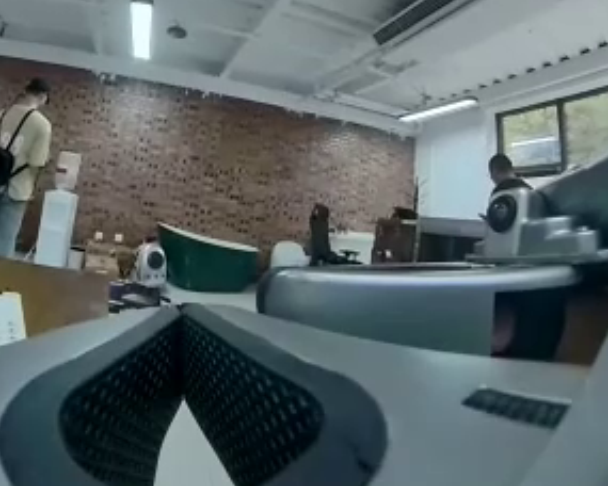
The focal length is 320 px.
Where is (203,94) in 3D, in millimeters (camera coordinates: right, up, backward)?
(-1180, 1817, -3578)

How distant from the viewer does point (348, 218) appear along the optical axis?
4839 mm

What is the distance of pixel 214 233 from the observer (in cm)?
390.9

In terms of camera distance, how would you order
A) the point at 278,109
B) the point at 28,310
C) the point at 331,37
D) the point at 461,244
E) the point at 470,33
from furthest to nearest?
the point at 278,109, the point at 331,37, the point at 470,33, the point at 461,244, the point at 28,310

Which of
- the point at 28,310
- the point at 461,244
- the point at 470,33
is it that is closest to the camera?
the point at 28,310

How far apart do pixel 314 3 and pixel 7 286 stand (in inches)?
115.31

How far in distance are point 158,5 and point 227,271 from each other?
289.2 centimetres

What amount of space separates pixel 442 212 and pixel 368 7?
3.323 m

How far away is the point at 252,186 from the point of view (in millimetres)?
4066

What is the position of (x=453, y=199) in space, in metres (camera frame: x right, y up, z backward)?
(2.175, 0.533, -4.843)

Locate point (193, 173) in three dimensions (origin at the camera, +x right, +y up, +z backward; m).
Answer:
(-1.302, 0.797, -3.668)

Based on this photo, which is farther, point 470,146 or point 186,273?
point 470,146

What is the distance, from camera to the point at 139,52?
8.133ft

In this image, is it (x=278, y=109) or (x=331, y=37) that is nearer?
(x=331, y=37)

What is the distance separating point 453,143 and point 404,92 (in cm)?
110.7

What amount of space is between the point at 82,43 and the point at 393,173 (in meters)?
4.859

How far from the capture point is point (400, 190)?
5.277 meters

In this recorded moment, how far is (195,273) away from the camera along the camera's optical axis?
3.299 metres

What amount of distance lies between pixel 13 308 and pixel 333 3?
9.797ft

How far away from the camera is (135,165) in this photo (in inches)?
130.45

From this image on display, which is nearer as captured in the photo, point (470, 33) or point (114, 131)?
point (470, 33)

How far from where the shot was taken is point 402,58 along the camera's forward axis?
9.293ft

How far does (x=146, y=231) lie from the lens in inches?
137.67
